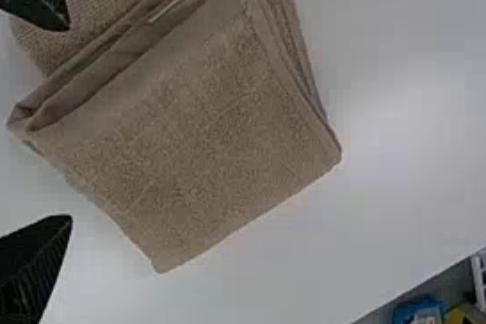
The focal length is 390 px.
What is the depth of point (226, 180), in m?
0.29
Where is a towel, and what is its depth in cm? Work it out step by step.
Position in the image: (171, 114)
Edges: (56, 164), (295, 41)
Size in pixels = √((295 - 56)² + (164 - 41)²) = 269 px
Actual size ≈ 18.7 cm
Distance = focal length × actual size / size in pixels = 390 × 18.7 / 269 = 27.1 cm
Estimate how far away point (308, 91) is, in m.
0.30
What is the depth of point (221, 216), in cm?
29.1
